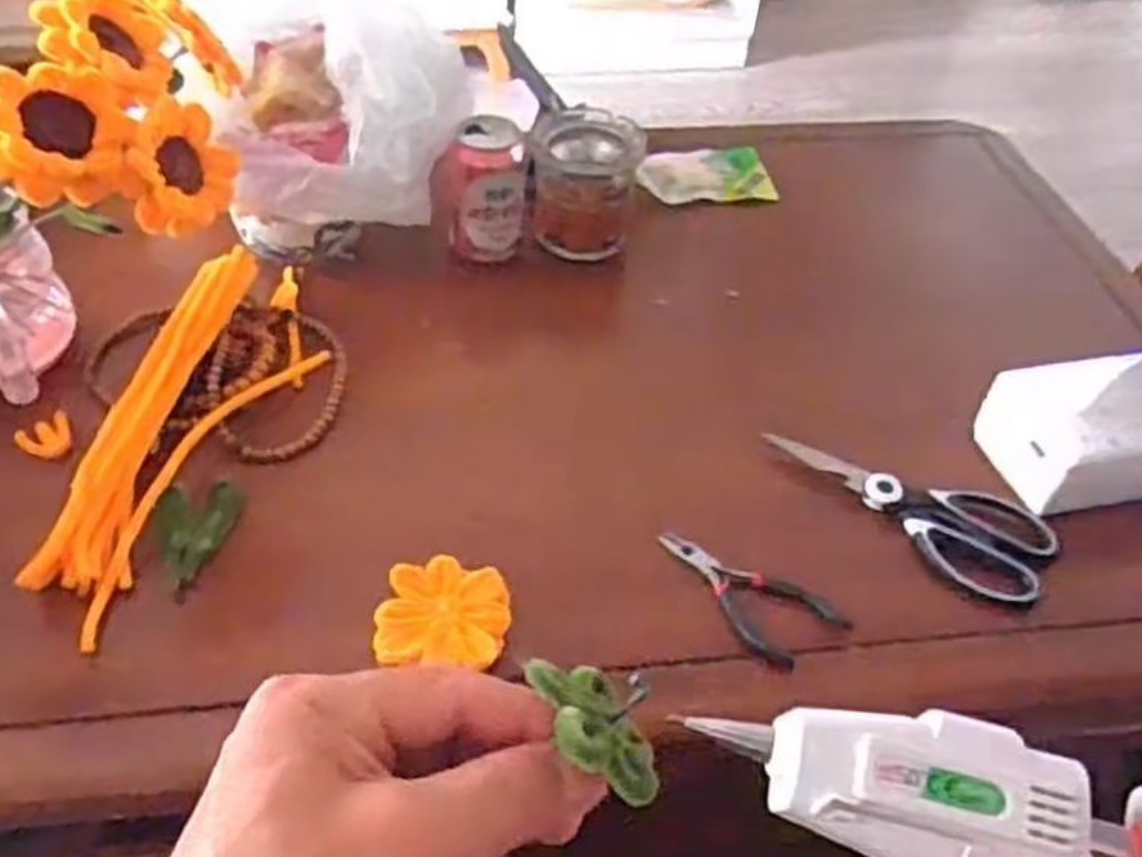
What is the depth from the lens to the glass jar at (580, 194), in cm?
91.9
